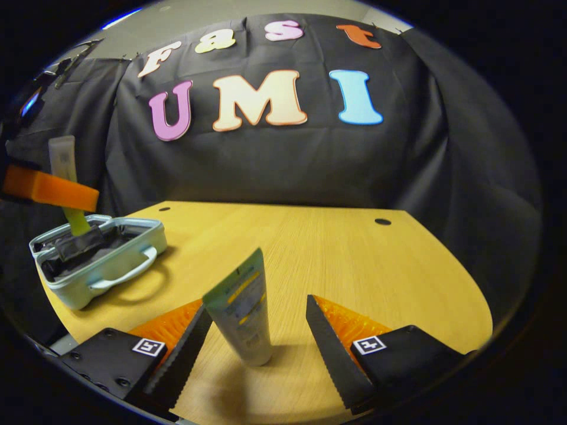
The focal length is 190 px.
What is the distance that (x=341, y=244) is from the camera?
459 millimetres

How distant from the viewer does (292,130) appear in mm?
646

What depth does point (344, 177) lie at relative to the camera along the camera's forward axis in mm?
682

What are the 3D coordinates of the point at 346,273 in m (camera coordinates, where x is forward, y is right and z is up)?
(0.346, 0.129, -0.136)

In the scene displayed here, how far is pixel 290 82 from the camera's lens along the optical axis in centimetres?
58.3

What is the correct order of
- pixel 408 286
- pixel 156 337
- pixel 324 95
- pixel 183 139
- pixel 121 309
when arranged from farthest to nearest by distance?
1. pixel 183 139
2. pixel 324 95
3. pixel 408 286
4. pixel 121 309
5. pixel 156 337

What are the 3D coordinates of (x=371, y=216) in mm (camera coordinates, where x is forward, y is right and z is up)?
(628, 315, -16)

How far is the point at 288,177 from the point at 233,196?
0.251 meters

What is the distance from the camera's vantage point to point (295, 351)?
18.2cm

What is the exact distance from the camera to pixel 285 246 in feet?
1.487

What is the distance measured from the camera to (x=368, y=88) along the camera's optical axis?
55.7 centimetres

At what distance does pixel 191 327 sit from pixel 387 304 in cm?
29.9

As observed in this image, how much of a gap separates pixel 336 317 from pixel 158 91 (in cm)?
111.9

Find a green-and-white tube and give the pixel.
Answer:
(242, 313)

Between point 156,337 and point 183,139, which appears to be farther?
point 183,139

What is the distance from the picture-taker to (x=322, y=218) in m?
0.629

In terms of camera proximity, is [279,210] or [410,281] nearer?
[410,281]

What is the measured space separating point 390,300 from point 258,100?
0.802 m
